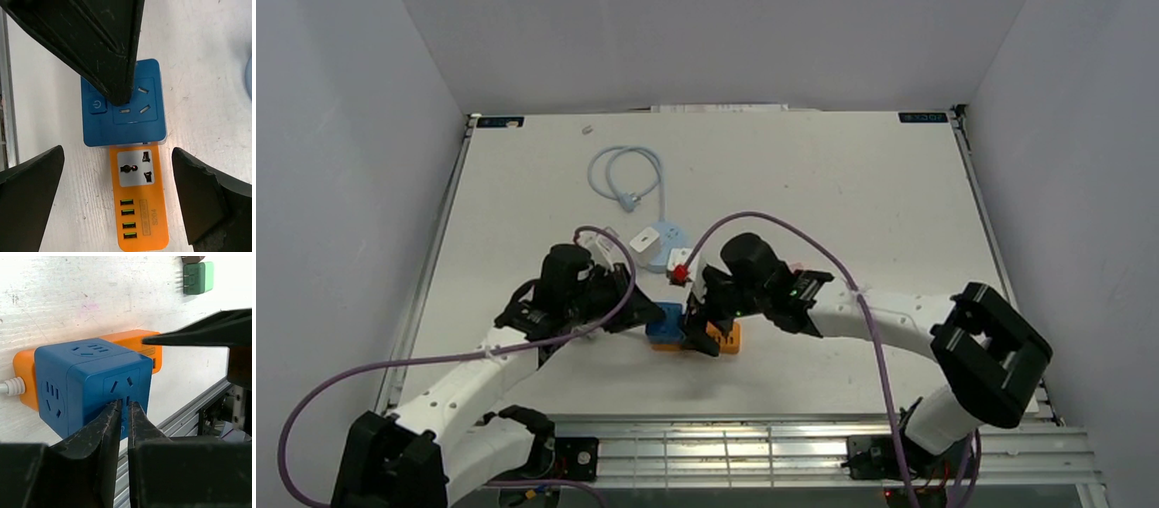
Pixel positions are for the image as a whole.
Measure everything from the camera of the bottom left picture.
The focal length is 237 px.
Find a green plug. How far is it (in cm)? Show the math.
Location: (198, 278)
Edge pixels: (198, 263), (198, 294)
Size in pixels = 294 - 263 = 31 px
True size ≈ 4.0 cm
Depth = focal length × true size / size in pixels = 237 × 4.0 / 31 = 30.6 cm
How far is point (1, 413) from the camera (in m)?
0.191
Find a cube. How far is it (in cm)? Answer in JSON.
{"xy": [89, 383], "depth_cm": 12.8}
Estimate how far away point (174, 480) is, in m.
0.031
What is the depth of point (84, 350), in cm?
16.1
